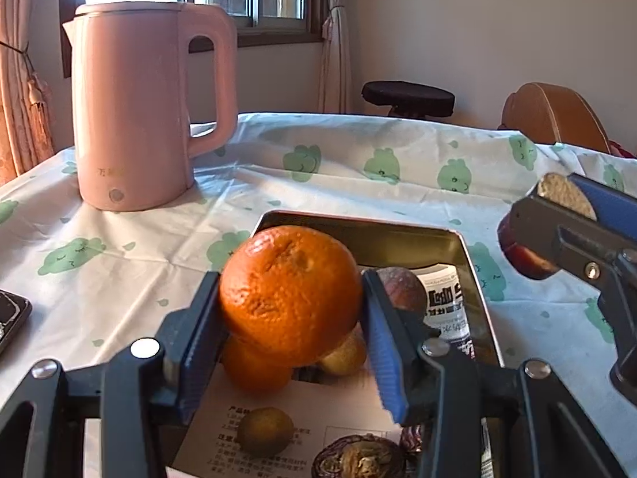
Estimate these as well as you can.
If the left half of the photo were blacked out, could you still see the tall pink plastic kettle? Answer: no
If the ratio of the length of the tall pink plastic kettle to the length of the orange seen at x=289, y=289 were reported as less than 1, would that be an error? Answer: yes
Of the tall pink plastic kettle and the orange seen at x=289, y=289, how many sit further right in the photo than the orange seen at x=289, y=289: one or none? Answer: none
Compared with the tall pink plastic kettle, is the orange seen at x=289, y=289 the object that calls for a wider grip from the robot hand? Answer: no
Does the tall pink plastic kettle miss out on being the less distant of it and the orange seen at x=289, y=289 from the lens? Answer: yes
After applying np.flipud to the image, which would appear higher, the orange seen at x=289, y=289 or the tall pink plastic kettle? Answer: the orange
